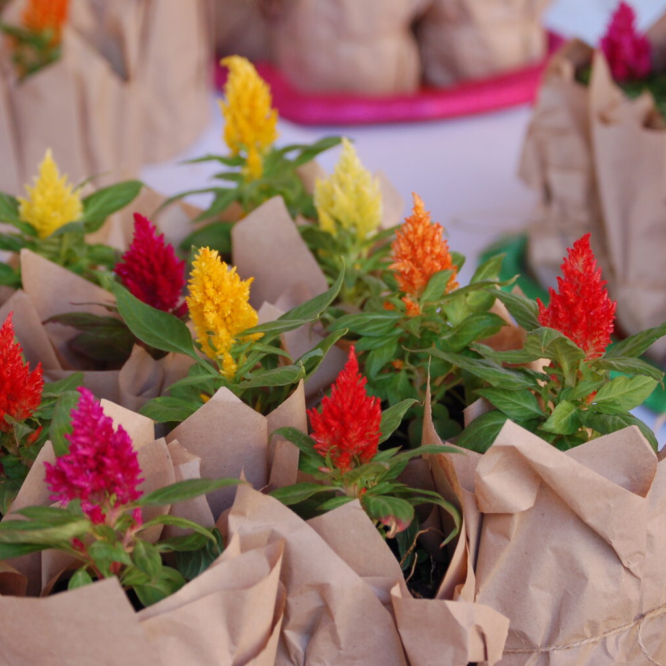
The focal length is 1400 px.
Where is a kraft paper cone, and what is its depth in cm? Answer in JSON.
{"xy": [593, 538], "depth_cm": 76.5}
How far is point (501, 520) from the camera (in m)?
0.767
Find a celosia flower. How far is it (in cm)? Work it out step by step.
Location: (95, 464)
Edges: (85, 389), (102, 522)
Apparent span = sqrt((102 - 85)^2 + (522 - 389)^2) = 134 px
True span ≈ 6.6 cm
Depth = focal length * true span / apparent span = 1400 * 6.6 / 134 = 69.0 cm
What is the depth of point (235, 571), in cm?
71.7
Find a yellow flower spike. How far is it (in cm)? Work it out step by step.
Location: (218, 308)
Edges: (209, 247), (231, 378)
Apparent span = sqrt((231 - 209)^2 + (378 - 247)^2) = 133 px
True span ≈ 7.5 cm
Depth = focal length * true span / apparent span = 1400 * 7.5 / 133 = 78.9 cm
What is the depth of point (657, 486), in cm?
75.9
